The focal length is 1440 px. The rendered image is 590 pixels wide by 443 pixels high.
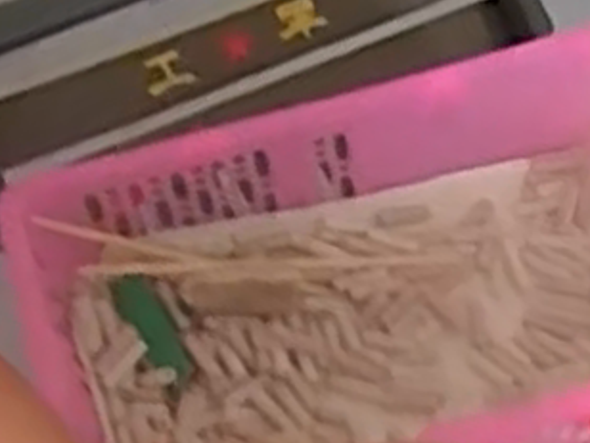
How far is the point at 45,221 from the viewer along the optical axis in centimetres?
69.7

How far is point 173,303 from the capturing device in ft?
2.32

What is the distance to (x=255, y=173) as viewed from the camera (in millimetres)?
717

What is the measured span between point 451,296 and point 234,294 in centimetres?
11.0

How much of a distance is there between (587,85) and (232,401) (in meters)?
0.23

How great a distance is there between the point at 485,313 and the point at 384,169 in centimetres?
8.9

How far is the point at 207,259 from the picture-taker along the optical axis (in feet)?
2.34

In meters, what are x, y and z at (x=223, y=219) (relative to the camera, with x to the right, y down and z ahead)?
(-0.036, -0.001, 0.730)

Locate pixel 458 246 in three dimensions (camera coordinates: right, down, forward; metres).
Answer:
(0.085, 0.013, 0.741)

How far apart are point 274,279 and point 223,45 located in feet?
0.53

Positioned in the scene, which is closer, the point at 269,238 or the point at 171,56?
the point at 269,238

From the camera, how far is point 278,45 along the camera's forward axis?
0.82m

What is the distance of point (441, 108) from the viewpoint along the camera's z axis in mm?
716

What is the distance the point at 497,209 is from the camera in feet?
2.47

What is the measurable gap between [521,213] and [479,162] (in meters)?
0.04

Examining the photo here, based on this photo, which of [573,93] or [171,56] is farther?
[171,56]

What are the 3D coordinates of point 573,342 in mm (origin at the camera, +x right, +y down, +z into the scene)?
(138, 60, 706)

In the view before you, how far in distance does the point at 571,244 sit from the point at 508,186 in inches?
1.86

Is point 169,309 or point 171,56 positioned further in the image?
point 171,56

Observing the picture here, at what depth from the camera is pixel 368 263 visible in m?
0.73

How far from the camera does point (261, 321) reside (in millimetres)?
712
